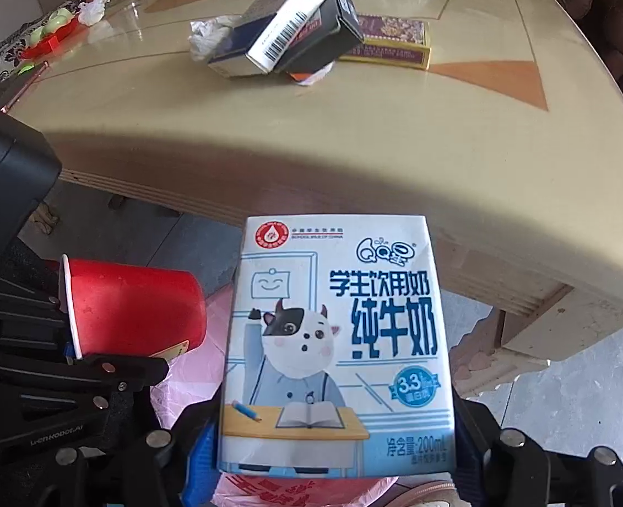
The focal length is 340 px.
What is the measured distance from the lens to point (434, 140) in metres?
0.165

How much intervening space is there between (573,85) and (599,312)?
200 mm

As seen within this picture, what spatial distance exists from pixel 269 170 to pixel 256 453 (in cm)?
14.2

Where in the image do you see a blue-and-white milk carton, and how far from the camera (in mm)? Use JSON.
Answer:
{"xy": [334, 344], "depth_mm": 89}

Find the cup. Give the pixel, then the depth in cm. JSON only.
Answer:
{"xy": [130, 310], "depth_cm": 16.3}

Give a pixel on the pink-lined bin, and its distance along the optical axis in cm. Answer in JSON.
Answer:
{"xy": [284, 499], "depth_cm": 27.7}

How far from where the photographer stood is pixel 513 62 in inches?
8.70

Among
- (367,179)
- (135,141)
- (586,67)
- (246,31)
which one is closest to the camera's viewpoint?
(367,179)

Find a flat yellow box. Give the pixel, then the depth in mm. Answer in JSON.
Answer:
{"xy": [394, 41], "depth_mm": 195}

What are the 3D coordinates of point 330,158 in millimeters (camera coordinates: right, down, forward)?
(9, -48, 164)

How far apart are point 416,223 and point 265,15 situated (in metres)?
0.165

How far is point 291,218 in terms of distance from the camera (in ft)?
0.374

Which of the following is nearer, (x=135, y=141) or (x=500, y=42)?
(x=135, y=141)

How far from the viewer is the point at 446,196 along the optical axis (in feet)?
0.484

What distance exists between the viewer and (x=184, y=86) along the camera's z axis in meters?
0.225

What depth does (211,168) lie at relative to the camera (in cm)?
19.6

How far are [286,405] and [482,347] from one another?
303 millimetres

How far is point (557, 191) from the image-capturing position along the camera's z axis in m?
0.143

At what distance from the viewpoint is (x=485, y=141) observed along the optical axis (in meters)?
0.164

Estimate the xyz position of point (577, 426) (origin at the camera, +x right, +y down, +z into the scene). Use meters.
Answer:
(0.502, 0.315, 0.429)

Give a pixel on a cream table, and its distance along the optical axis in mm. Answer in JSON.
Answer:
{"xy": [394, 134], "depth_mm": 169}

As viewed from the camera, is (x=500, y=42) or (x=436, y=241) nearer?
(x=436, y=241)
